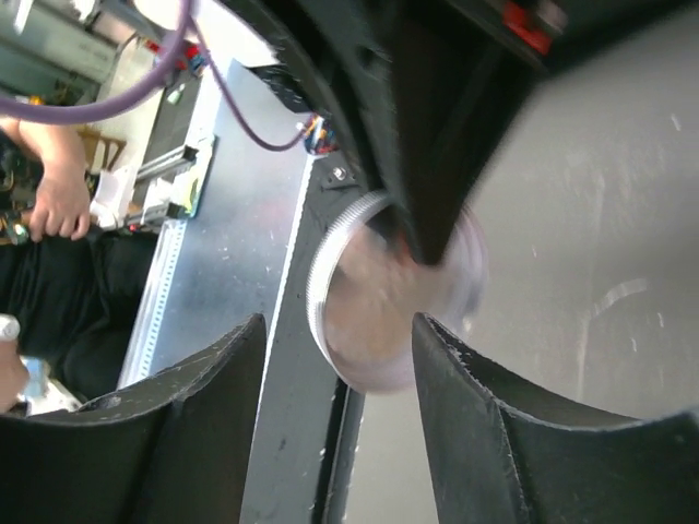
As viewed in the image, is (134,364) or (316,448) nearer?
(316,448)

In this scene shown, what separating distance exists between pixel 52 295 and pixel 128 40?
4.22 meters

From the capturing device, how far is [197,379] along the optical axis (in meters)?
0.09

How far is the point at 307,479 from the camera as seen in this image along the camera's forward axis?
423 millimetres

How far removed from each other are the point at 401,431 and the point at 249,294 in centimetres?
30.4

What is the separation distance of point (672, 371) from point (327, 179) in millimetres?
381

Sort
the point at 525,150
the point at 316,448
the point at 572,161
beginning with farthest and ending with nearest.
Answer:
the point at 316,448, the point at 525,150, the point at 572,161

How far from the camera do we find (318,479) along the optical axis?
1.363 feet

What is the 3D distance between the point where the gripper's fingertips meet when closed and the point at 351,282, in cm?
1.7

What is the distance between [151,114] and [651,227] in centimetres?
420.2

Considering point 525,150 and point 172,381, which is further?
point 525,150

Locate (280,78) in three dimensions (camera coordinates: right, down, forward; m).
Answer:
(-0.067, -0.181, 0.410)

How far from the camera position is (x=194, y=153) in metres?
0.85

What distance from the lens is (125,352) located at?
3.255ft

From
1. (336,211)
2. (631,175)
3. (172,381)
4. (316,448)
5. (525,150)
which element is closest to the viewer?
(172,381)

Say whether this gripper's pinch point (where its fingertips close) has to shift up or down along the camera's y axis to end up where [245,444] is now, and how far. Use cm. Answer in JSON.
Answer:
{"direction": "down", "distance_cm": 3.0}

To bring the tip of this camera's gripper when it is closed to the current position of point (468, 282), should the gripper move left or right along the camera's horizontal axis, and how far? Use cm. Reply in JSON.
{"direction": "right", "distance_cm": 5.3}

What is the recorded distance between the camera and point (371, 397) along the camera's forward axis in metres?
0.40

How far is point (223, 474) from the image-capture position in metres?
0.10

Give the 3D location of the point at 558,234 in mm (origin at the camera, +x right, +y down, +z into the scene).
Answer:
(153, -23, 312)

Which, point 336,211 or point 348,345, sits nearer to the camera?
point 348,345

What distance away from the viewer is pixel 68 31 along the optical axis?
4.04 metres

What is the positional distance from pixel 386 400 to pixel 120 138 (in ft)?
13.71

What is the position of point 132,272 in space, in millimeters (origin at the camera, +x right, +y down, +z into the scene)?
(-517, 16, 1015)

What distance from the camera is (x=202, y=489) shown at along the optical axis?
0.08 metres

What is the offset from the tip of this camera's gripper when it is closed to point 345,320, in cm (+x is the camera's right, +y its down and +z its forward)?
(0.2, 0.0, 1.1)

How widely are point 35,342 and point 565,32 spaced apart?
1.10m
